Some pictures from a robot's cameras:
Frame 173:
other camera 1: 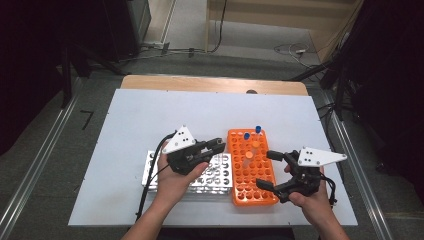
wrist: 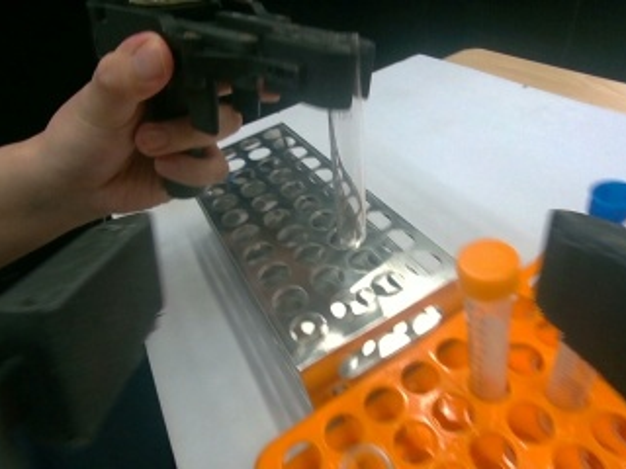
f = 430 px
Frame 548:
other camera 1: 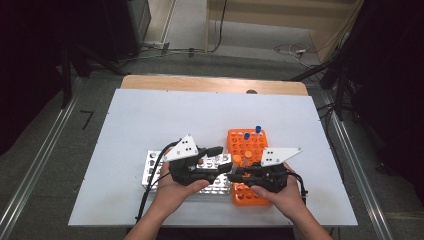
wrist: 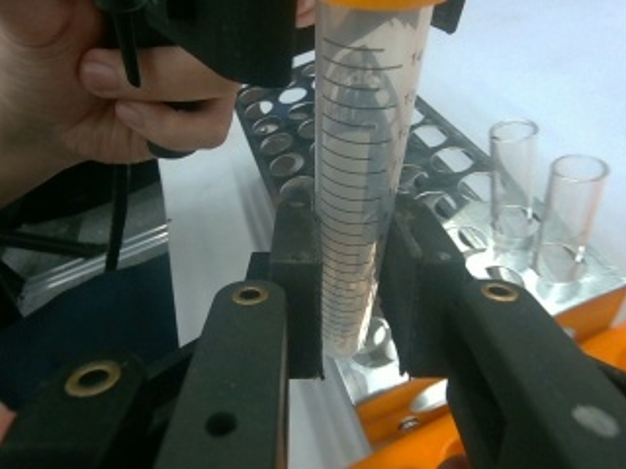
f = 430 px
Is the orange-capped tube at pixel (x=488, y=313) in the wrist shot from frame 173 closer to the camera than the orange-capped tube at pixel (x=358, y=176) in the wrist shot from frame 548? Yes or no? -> no
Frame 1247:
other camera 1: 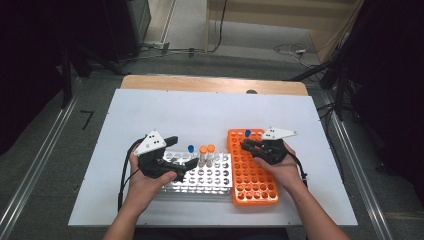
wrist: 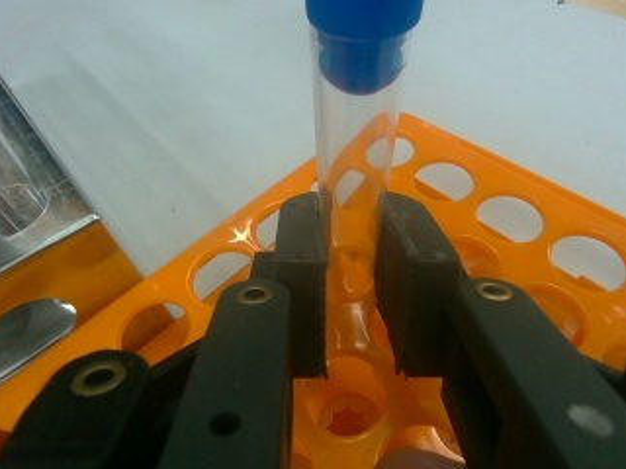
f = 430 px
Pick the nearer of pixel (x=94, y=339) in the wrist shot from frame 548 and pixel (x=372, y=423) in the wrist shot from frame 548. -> pixel (x=372, y=423) in the wrist shot from frame 548
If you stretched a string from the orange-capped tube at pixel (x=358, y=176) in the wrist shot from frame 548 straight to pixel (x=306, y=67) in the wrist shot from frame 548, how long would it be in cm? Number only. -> 24.5
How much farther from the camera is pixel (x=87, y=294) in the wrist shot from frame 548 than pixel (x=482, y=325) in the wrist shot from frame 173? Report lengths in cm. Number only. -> 19.8
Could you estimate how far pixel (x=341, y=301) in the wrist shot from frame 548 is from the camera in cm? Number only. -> 10.5
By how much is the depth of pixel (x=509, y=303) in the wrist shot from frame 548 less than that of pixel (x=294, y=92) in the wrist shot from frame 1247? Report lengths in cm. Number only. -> 17.7
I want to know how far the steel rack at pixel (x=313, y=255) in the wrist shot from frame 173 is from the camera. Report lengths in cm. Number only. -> 24.9
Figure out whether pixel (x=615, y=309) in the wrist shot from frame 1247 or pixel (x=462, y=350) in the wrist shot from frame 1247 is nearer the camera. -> pixel (x=462, y=350) in the wrist shot from frame 1247
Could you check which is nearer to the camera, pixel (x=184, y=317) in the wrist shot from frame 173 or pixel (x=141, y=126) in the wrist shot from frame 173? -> pixel (x=141, y=126) in the wrist shot from frame 173
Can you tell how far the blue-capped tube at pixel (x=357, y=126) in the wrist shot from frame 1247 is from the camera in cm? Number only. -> 6.4
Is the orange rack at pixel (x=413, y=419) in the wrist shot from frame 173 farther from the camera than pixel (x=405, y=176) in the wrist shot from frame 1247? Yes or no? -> yes
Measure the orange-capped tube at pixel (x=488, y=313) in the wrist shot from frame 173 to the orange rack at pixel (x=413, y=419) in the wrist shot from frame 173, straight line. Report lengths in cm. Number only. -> 7.0
